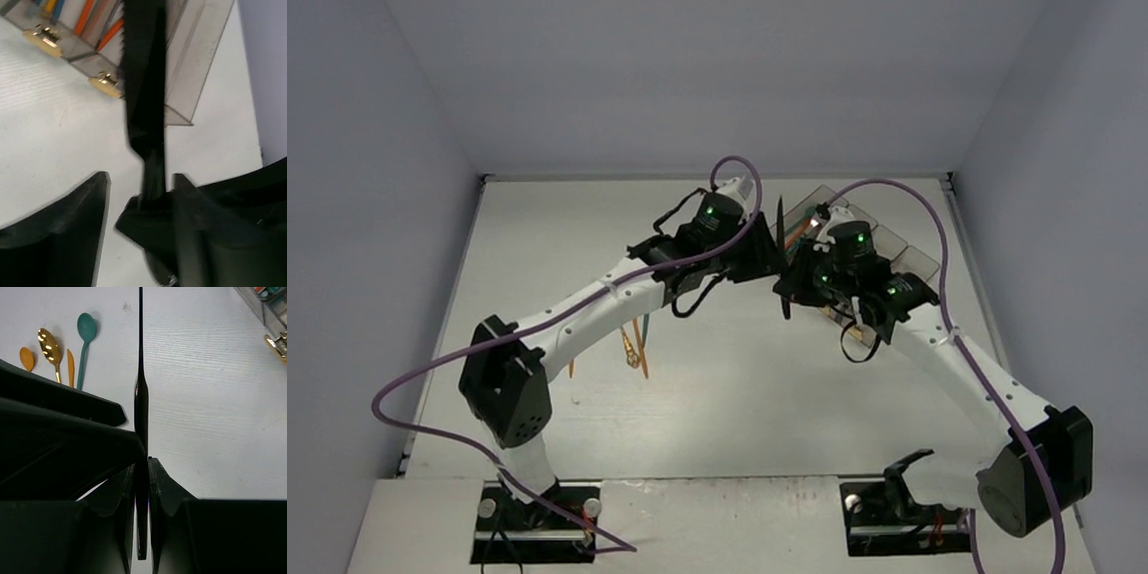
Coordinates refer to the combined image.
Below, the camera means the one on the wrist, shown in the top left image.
Prompt: How much do the fingers need to go left or right to get in line with the containers at (205,24)? Round it.
Response: Looks like 3 inches to the right.

Prompt: How much does the wrist need to advance for the fingertips to be even with the containers at (205,24)? Round it.
Response: Something like 14 inches.

Prompt: How far from the camera would you say the black knife at (143,55) is? Round it.
Response: The depth is 4 inches.

